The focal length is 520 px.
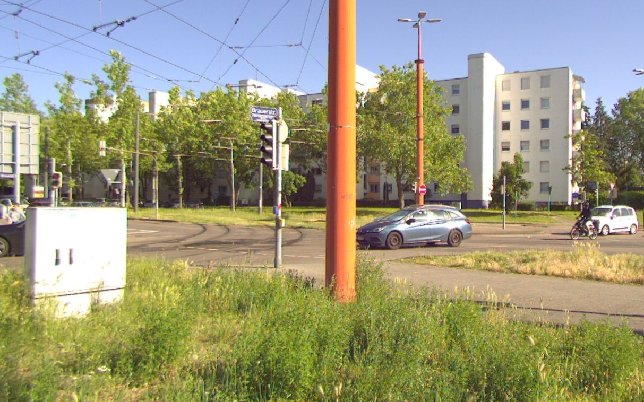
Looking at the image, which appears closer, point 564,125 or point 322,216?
point 322,216

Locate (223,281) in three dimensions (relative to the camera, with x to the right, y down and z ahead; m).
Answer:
(-1.38, 1.11, 7.62)

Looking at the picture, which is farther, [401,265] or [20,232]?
[401,265]

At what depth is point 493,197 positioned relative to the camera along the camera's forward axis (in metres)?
59.0

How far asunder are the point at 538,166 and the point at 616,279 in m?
63.4

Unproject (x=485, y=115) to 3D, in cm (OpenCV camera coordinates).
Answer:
(2217, -1105, 6892)

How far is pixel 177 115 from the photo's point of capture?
60.5 metres

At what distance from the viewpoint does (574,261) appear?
11.2 m

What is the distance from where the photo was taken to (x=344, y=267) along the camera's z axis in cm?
764

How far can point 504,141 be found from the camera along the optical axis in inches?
2796

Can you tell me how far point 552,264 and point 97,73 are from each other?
147 feet

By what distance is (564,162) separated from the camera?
57.2 metres

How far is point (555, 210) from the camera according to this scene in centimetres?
5716

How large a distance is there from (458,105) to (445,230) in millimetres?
59168

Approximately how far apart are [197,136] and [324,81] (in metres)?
63.6

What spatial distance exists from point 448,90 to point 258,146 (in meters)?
67.4

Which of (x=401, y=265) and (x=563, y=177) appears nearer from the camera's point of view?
(x=401, y=265)

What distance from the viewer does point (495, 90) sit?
71637 mm

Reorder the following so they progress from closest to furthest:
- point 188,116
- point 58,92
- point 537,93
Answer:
1. point 58,92
2. point 188,116
3. point 537,93

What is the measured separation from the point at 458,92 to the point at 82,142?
173 ft

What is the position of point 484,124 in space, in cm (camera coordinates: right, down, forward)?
(2202, -995, 6889)

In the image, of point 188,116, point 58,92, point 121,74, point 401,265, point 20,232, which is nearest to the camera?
point 20,232

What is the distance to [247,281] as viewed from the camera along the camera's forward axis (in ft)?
25.5
